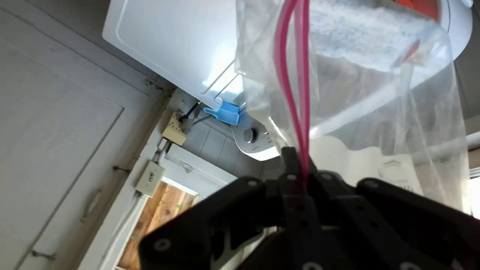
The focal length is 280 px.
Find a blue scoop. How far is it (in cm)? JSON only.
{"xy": [226, 113], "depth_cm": 93.5}
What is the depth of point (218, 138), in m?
1.189
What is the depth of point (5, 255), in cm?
76.7
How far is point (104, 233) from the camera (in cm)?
85.5
